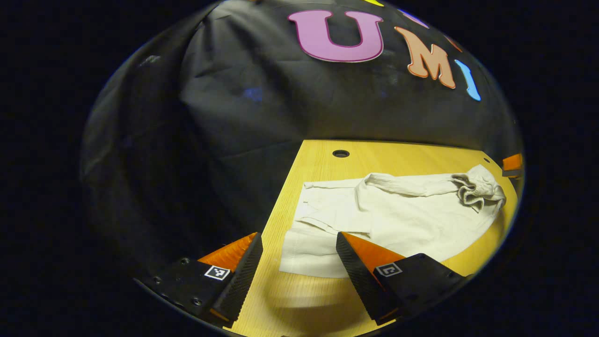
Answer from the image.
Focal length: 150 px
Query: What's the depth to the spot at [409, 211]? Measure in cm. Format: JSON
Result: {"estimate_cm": 18.8}
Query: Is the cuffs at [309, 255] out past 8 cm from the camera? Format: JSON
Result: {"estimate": true}
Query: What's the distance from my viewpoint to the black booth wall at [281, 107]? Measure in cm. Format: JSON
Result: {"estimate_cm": 46.1}
